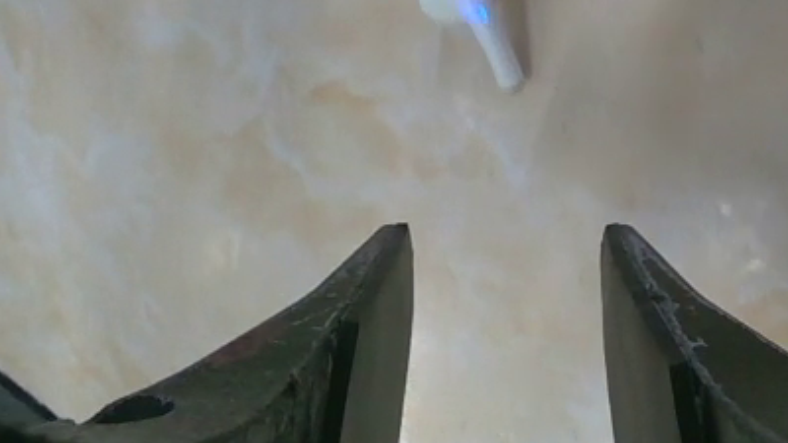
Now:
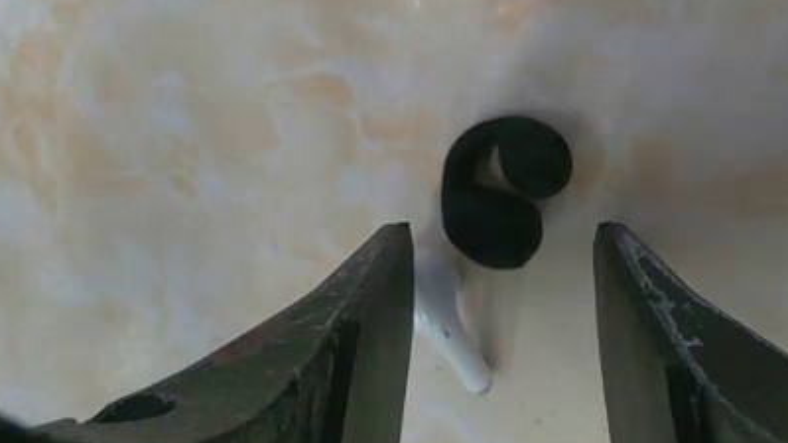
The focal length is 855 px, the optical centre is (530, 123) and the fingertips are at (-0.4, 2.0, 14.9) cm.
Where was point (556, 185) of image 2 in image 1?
out of view
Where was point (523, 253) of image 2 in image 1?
out of view
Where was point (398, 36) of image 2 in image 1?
out of view
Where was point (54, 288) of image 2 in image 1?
[145, 32]
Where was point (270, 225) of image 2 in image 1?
out of view
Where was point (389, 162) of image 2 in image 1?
out of view
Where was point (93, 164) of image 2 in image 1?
out of view
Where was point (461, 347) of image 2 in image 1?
[497, 42]
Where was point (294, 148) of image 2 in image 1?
out of view
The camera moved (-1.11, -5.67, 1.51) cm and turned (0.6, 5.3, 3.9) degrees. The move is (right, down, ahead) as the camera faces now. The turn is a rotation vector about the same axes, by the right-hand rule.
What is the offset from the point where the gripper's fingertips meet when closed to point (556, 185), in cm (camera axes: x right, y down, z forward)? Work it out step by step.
Match in image 1: out of view, so can't triangulate
Estimated depth ≈ 14.8 cm
Right of the camera = (x − centre x) × depth ÷ focal length = (556 − 530) × 14.8 ÷ 855 = 0.5 cm
Down from the camera = (y − centre y) × depth ÷ focal length = (185 − 123) × 14.8 ÷ 855 = 1.1 cm
Offset = (right, down, depth) − fingertips = (0.5, 1.1, 14.8) − (-0.4, 2.0, 14.9) = (0.9, -0.9, -0.1) cm
If I closed now, would that point be between the fingertips? maybe
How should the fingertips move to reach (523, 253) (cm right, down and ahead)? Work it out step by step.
Match in image 1: out of view, so can't triangulate
Estimated depth ≈ 15.1 cm
Right of the camera = (x − centre x) × depth ÷ focal length = (523 − 530) × 15.1 ÷ 855 = -0.1 cm
Down from the camera = (y − centre y) × depth ÷ focal length = (253 − 123) × 15.1 ÷ 855 = 2.3 cm
Offset = (right, down, depth) − fingertips = (-0.1, 2.3, 15.1) − (-0.4, 2.0, 14.9) = (0.3, 0.3, 0.2) cm
If I closed now, would that point be between the fingertips? yes
